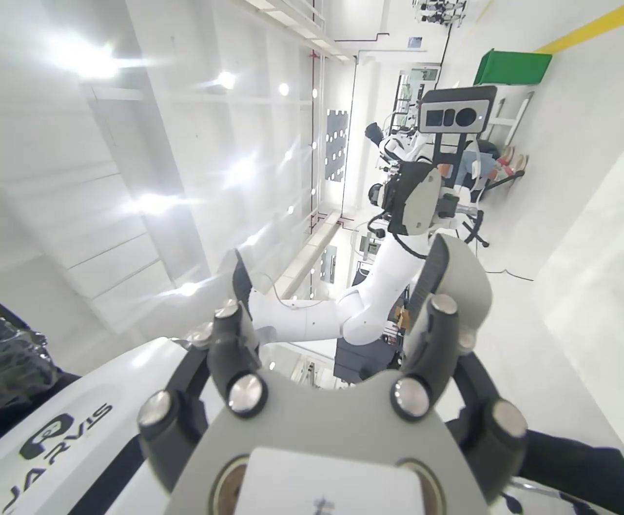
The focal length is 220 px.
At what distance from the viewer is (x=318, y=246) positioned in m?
8.268

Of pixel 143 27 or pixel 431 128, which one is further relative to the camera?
pixel 143 27

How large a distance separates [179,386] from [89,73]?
18.805 ft

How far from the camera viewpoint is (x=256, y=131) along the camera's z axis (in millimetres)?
5865

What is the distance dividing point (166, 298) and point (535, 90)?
21.413 feet

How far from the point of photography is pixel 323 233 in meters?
8.587

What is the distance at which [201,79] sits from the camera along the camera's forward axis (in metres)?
4.731

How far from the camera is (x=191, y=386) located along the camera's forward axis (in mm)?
73

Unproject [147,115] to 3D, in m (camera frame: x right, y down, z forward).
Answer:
(-3.509, -2.410, 4.171)

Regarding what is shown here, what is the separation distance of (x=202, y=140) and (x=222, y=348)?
5890 mm

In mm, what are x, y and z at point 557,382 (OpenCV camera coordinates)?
(1144, 712, 1094)

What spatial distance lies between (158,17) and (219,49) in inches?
41.63

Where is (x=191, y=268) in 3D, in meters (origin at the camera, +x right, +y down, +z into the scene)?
(-3.267, 0.645, 5.068)

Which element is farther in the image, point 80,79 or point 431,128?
point 80,79

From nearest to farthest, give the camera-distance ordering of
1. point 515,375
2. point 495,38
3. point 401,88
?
point 515,375 → point 495,38 → point 401,88

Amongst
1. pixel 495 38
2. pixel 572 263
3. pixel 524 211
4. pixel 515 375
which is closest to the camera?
pixel 572 263

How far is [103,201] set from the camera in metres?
3.759

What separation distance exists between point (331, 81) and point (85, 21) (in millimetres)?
6469

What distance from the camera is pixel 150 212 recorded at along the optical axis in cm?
426.7

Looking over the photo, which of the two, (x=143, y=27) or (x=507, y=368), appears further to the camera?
(x=143, y=27)

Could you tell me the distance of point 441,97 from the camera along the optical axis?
216mm

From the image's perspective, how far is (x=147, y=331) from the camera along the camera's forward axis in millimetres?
4438

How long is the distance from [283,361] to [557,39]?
7765 mm
